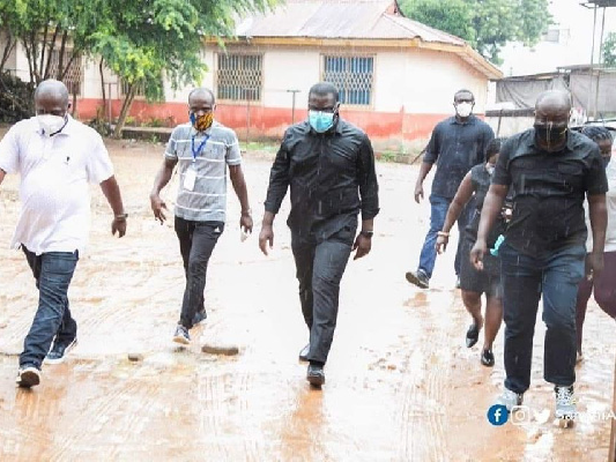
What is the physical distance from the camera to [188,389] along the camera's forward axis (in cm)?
611

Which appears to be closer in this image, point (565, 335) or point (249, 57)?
point (565, 335)

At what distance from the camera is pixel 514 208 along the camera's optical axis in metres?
5.58

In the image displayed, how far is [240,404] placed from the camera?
5.83 metres

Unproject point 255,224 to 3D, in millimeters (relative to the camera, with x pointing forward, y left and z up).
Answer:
(14240, 700, 86)

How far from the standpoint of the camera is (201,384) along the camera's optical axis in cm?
624

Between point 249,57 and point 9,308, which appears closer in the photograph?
point 9,308

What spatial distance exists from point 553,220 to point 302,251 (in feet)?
5.62

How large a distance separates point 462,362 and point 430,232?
2.58 meters

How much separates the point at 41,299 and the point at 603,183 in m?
3.22

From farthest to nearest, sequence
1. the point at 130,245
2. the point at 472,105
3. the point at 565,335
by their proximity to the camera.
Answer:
the point at 130,245, the point at 472,105, the point at 565,335

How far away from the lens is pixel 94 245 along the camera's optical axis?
11681mm

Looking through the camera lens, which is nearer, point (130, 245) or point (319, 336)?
point (319, 336)

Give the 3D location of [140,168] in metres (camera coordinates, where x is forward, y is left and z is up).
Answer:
(21.01, 3.33, 1.25)

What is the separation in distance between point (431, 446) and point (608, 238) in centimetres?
207

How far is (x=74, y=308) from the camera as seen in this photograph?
8388 millimetres

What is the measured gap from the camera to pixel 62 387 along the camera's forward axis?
6.10 meters

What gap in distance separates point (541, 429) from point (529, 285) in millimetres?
753

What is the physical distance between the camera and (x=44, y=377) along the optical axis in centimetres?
629

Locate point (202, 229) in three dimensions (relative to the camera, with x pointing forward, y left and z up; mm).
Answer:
(7279, 723, 12)

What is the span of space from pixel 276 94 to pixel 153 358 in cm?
2488

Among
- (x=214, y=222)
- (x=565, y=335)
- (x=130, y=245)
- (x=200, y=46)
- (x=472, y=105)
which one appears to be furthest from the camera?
(x=200, y=46)

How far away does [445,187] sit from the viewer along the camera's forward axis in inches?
366
